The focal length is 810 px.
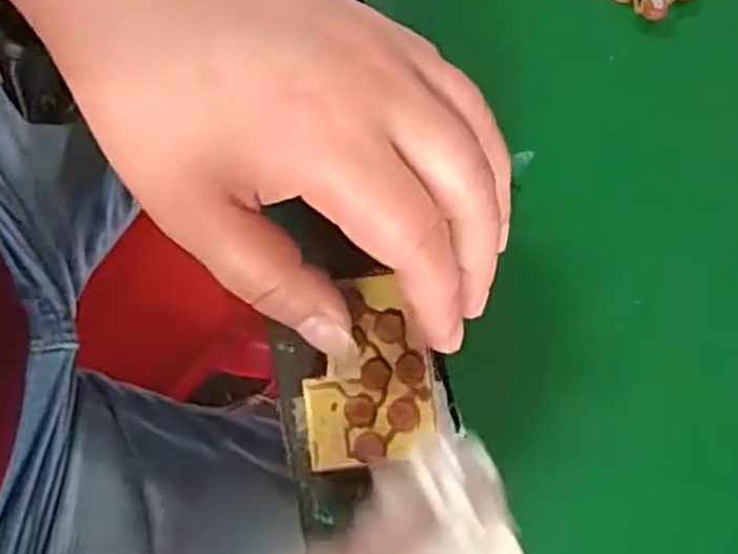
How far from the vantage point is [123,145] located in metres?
0.198

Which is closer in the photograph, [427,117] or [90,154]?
[427,117]

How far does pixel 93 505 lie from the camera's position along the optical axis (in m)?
0.412

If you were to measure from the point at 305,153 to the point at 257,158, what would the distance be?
0.011m

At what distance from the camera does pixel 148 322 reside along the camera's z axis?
579 mm

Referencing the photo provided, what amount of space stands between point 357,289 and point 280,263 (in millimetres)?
34

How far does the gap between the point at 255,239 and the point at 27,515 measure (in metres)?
0.277

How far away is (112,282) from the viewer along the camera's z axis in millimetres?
569

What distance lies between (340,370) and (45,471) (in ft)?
0.835

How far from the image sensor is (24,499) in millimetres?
410

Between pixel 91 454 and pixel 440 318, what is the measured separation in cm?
28.6

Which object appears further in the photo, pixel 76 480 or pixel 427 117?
pixel 76 480

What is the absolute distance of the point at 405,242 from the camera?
0.198 metres

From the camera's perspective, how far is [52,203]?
0.460 m

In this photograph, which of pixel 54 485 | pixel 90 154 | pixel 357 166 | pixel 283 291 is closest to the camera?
pixel 357 166

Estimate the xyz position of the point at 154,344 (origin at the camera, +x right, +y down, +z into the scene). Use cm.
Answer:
(-15.5, 4.9, 58.3)

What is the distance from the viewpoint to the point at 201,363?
589 mm

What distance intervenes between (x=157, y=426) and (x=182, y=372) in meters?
0.135

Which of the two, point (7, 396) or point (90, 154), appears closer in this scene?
point (7, 396)

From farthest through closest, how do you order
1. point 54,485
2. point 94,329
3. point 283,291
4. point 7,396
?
point 94,329, point 54,485, point 7,396, point 283,291

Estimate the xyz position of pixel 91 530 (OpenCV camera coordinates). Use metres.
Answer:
(-0.139, 0.127, 0.405)

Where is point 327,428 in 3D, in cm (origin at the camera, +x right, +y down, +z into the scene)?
(-1.2, 4.3, 23.0)

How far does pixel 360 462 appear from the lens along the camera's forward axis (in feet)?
0.741
